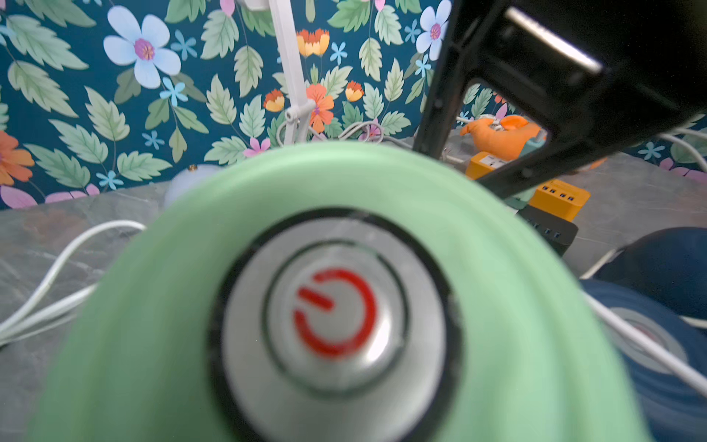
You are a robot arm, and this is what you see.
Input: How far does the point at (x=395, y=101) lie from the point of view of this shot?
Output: The point at (x=395, y=101) sits about 520 millimetres away.
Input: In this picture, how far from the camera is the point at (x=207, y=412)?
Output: Roughly 41 millimetres.
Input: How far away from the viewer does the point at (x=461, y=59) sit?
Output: Around 78 millimetres.
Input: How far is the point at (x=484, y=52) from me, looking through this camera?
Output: Approximately 76 millimetres.
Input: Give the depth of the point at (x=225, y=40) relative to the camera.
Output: Estimated at 374 millimetres.
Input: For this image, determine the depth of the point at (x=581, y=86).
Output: 66 millimetres.
